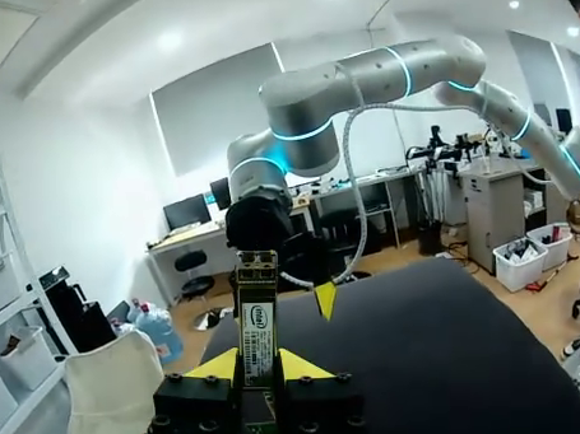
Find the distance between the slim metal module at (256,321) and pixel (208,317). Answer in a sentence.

They're about 247 cm apart.

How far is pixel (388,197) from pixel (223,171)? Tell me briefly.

Roughly 190 cm in a straight line.

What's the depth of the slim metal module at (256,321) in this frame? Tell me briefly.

10 cm, roughly.

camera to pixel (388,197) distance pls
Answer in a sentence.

The camera is 263 cm from pixel (388,197).

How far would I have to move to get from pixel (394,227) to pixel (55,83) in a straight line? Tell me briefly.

About 363 cm, straight-line.

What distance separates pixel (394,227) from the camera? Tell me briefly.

Estimated at 267 cm.

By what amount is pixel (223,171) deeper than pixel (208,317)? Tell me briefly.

About 86 cm.

